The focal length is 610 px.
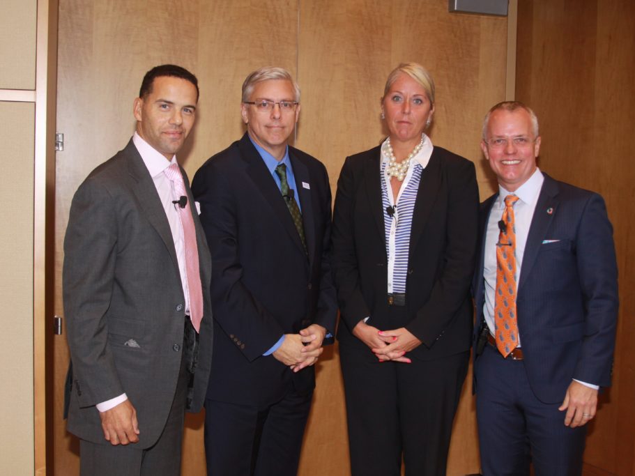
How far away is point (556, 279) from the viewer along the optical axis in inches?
94.4

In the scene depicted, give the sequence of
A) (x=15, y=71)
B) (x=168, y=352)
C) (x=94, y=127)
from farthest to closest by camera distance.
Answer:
1. (x=94, y=127)
2. (x=15, y=71)
3. (x=168, y=352)

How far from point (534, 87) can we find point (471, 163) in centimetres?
149

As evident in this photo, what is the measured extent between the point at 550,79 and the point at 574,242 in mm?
1795

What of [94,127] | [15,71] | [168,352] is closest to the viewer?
[168,352]

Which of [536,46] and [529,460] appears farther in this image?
[536,46]

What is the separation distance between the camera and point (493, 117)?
8.59ft

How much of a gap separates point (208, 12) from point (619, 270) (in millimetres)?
2779

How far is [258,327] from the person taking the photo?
2397 millimetres

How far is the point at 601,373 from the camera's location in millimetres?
2292

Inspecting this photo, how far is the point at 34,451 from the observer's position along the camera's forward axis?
2651 mm

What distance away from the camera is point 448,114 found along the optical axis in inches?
157

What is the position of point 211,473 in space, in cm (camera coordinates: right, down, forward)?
(-44, 97, 250)

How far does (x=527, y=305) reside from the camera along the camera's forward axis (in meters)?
2.42

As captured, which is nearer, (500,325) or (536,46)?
(500,325)

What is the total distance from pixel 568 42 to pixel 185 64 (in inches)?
90.2

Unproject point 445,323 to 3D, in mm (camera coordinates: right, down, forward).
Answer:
(540, 361, 2556)

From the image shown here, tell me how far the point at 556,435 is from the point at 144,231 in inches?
69.1

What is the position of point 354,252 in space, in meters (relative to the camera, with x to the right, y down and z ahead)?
(0.17, 0.07, 2.79)

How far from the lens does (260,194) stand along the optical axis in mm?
2473

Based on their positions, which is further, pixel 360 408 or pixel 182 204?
pixel 360 408

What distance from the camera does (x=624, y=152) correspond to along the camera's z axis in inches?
131

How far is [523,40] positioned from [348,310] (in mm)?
2431
